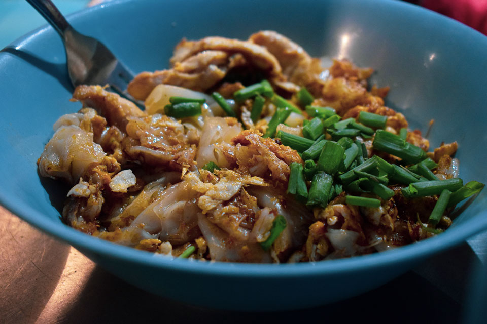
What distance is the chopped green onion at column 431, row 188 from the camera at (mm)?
160 millimetres
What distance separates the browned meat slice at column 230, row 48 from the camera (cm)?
22.1 centimetres
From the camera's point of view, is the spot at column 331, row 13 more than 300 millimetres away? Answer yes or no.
no
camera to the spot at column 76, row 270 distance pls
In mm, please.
165 millimetres
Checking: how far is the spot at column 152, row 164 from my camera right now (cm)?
17.7 centimetres
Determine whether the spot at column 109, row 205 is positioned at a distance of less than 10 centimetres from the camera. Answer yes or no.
no
